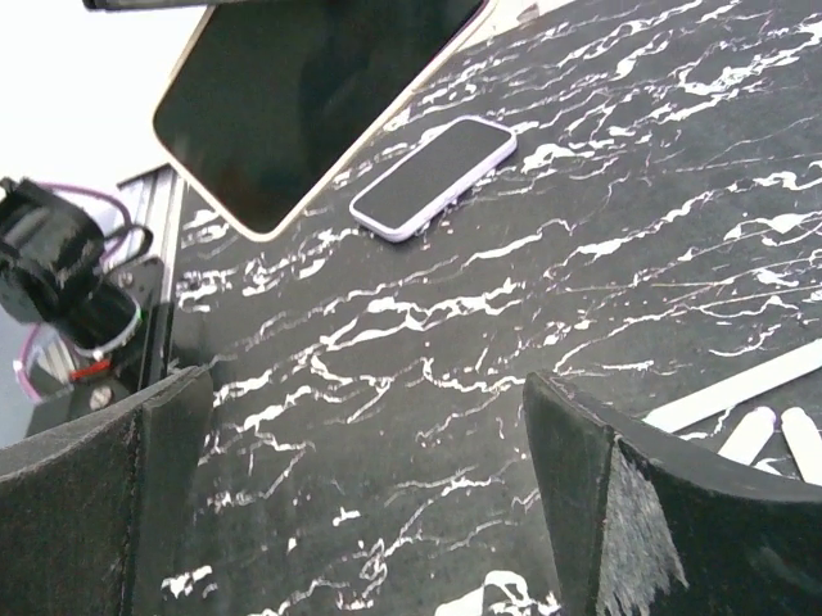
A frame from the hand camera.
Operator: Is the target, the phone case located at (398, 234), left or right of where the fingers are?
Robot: Right
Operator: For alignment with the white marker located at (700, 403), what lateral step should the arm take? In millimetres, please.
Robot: Right 167 mm
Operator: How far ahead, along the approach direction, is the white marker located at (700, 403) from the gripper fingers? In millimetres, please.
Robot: About 63 mm
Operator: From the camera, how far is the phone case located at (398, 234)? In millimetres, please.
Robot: About 453 mm
